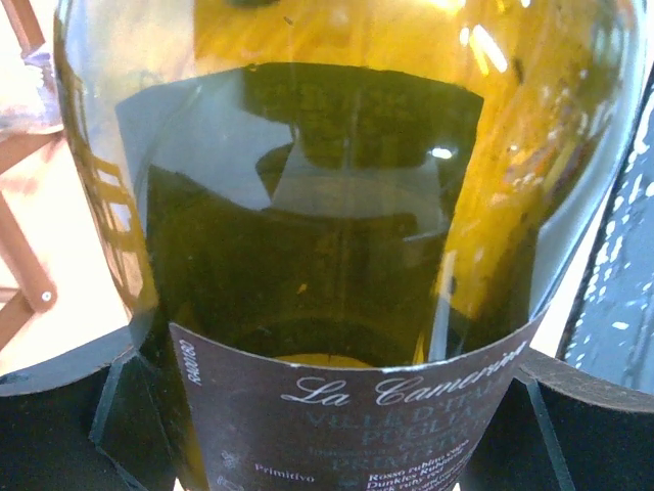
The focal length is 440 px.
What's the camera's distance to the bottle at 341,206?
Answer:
I'd estimate 6.2 cm.
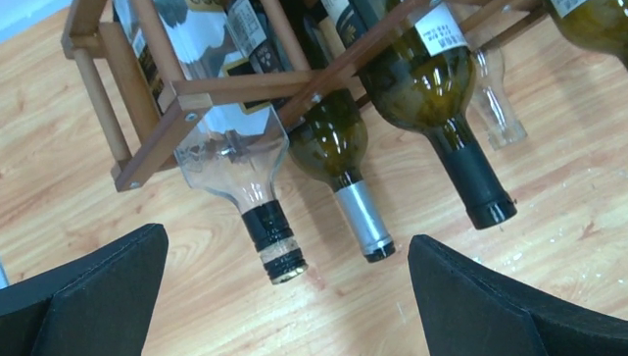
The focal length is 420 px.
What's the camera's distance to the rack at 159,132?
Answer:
I'd estimate 24.4 cm.
